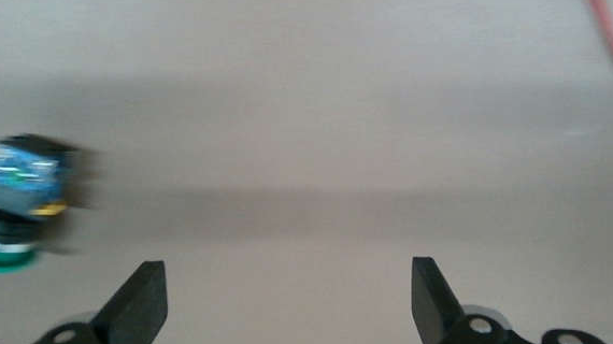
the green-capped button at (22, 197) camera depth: 245 millimeters
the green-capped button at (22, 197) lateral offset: 165 millimeters left
